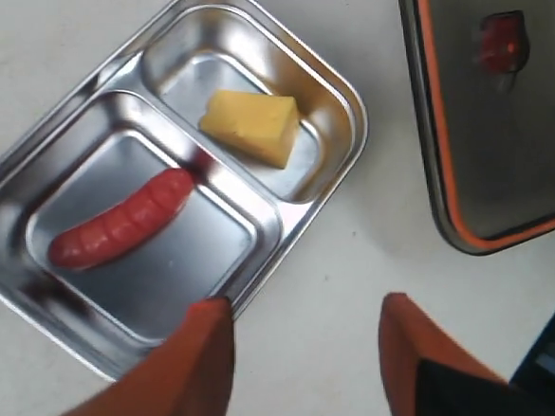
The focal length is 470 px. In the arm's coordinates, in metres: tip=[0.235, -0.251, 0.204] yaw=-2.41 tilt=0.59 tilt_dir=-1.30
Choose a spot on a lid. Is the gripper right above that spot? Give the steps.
Lid: pixel (503, 68)
Where the gripper would land: (216, 300)
Error right in the picture ~ 0.150 m
Error up in the picture ~ 0.137 m
Picture right, in the arm's axes = (cos(yaw), sin(yaw)) = (cos(-2.41), sin(-2.41)) = (-0.744, -0.668)
Picture up, in the arm's axes = (-sin(yaw), cos(yaw)) = (0.668, -0.744)
Move = error right * picture right + error up * picture up = 0.150 * (-0.744, -0.668) + 0.137 * (0.668, -0.744) = (-0.020, -0.202) m
New position = tip + move = (0.235, -0.251) + (-0.020, -0.202) = (0.215, -0.453) m
Length of the move = sqrt((-0.020)**2 + (-0.202)**2) = 0.203 m
Lined up (within 0.02 m)? 0.203 >= 0.02, so no
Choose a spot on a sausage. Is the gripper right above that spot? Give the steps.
Sausage: pixel (104, 237)
Where the gripper would land: (216, 300)
Error right in the picture ~ -0.069 m
Error up in the picture ~ 0.038 m
Picture right, in the arm's axes = (cos(yaw), sin(yaw)) = (cos(-2.41), sin(-2.41)) = (-0.744, -0.668)
Picture up, in the arm's axes = (-sin(yaw), cos(yaw)) = (0.668, -0.744)
Move = error right * picture right + error up * picture up = -0.069 * (-0.744, -0.668) + 0.038 * (0.668, -0.744) = (0.077, 0.018) m
New position = tip + move = (0.235, -0.251) + (0.077, 0.018) = (0.312, -0.233) m
Length of the move = sqrt(0.077**2 + 0.018**2) = 0.079 m
Lined up (within 0.02 m)? 0.079 >= 0.02, so no
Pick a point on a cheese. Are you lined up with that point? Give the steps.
Cheese: pixel (258, 123)
Where the gripper would land: (216, 300)
Error right in the picture ~ 0.019 m
Error up in the picture ~ 0.116 m
Picture right, in the arm's axes = (cos(yaw), sin(yaw)) = (cos(-2.41), sin(-2.41)) = (-0.744, -0.668)
Picture up, in the arm's axes = (-sin(yaw), cos(yaw)) = (0.668, -0.744)
Move = error right * picture right + error up * picture up = 0.019 * (-0.744, -0.668) + 0.116 * (0.668, -0.744) = (0.063, -0.099) m
New position = tip + move = (0.235, -0.251) + (0.063, -0.099) = (0.298, -0.350) m
Length of the move = sqrt(0.063**2 + (-0.099)**2) = 0.117 m
Lined up (within 0.02 m)? 0.117 >= 0.02, so no
